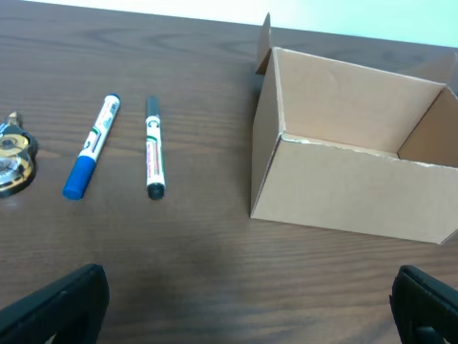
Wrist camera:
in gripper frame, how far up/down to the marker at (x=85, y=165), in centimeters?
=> 3.9 centimeters down
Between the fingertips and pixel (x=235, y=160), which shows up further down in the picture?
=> The fingertips
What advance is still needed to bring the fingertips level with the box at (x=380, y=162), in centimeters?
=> About 13.2 centimeters
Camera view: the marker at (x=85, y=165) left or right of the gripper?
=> Left
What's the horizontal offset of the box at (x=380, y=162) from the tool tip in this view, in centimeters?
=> 9.6 centimeters right
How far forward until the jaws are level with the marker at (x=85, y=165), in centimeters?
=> About 17.0 centimeters
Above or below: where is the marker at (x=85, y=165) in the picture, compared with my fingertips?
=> Above
